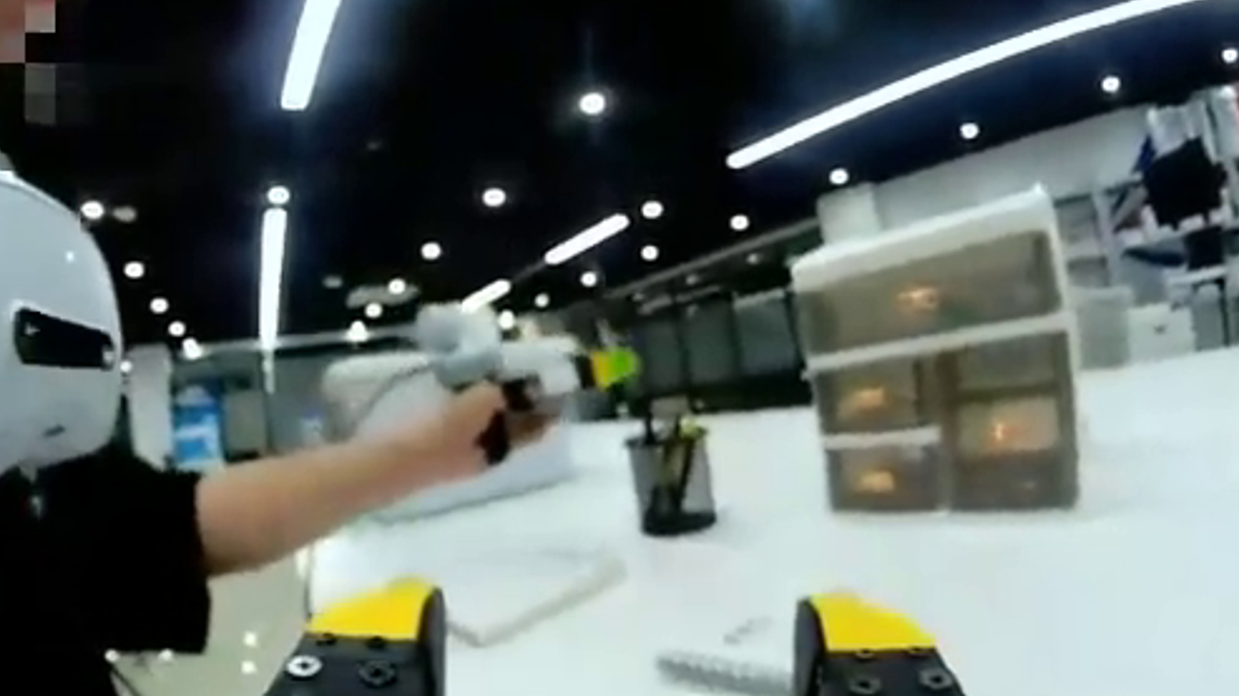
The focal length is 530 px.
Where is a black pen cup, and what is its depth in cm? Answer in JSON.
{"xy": [672, 478], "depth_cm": 49.9}
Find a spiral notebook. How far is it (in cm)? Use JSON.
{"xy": [725, 674], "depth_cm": 21.9}
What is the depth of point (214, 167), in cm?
268.9
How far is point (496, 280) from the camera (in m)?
5.87
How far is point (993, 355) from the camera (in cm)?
31.7
